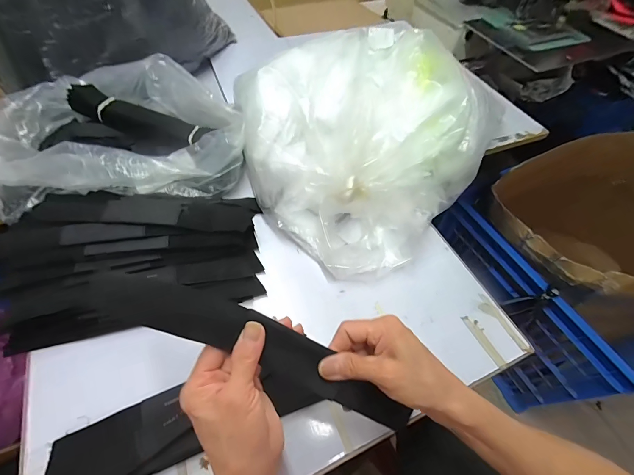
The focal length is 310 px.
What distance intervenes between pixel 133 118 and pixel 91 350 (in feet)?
1.333

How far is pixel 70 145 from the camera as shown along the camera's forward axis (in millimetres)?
475

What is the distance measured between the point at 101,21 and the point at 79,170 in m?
0.300

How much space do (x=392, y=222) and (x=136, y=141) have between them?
1.580 feet

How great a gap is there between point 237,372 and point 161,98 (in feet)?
1.772

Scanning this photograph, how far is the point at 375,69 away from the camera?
0.460m

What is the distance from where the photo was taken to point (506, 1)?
82.5 centimetres

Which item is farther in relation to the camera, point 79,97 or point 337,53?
point 79,97

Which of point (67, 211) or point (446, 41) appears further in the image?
point (446, 41)

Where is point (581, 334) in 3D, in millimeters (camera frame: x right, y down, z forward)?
(630, 231, 742)

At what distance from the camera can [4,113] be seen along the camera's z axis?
1.681 feet

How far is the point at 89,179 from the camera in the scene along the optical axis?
1.558 feet

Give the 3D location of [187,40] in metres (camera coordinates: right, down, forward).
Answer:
(-0.279, -0.428, 0.673)

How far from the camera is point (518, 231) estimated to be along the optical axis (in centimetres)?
81.4

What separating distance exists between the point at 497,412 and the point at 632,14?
1525 mm

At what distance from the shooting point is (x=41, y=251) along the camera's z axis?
397mm

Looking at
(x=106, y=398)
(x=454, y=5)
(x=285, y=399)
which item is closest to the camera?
(x=285, y=399)

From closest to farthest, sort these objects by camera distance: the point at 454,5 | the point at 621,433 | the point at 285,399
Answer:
1. the point at 285,399
2. the point at 454,5
3. the point at 621,433

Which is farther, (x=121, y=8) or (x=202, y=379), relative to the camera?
(x=121, y=8)

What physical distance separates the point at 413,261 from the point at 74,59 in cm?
71.9

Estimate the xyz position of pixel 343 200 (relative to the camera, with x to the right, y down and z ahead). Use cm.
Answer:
(3.8, -5.4, 44.5)

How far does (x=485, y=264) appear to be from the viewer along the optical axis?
0.945 meters

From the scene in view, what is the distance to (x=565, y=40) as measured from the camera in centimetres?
75.9
